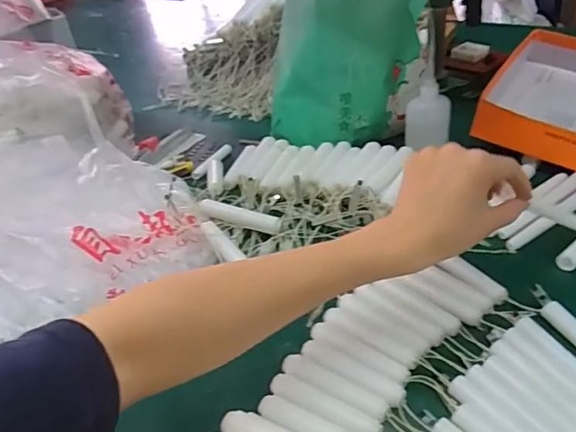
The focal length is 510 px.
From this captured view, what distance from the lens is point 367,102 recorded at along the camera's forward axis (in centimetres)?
65.1

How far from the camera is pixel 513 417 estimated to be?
341 mm

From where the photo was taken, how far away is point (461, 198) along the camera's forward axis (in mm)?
342

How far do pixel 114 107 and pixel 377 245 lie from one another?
1.880ft

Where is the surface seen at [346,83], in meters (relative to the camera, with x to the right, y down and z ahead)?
(0.075, -0.165, 0.638)

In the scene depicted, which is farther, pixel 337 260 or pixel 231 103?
pixel 231 103

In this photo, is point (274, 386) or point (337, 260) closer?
point (337, 260)

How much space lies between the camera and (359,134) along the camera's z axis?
676 millimetres

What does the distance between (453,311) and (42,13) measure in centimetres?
101.9

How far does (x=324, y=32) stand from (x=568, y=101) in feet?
1.192

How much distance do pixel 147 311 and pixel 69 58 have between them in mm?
553

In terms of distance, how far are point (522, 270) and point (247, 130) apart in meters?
0.500

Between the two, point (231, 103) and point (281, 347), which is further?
point (231, 103)

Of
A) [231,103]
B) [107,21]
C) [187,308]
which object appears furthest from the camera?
[107,21]

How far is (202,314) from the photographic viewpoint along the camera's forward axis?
32.1 centimetres

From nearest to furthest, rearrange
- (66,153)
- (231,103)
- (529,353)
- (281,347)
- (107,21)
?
1. (529,353)
2. (281,347)
3. (66,153)
4. (231,103)
5. (107,21)

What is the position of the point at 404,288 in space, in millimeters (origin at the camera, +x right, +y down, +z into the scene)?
(106, 66, 449)

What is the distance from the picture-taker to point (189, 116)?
0.905 metres

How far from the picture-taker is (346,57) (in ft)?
2.029

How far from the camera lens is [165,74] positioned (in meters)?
1.067

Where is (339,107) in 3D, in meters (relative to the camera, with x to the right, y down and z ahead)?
(0.067, -0.140, 0.657)

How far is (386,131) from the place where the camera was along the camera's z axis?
69.1 centimetres

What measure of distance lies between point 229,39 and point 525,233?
0.689 meters
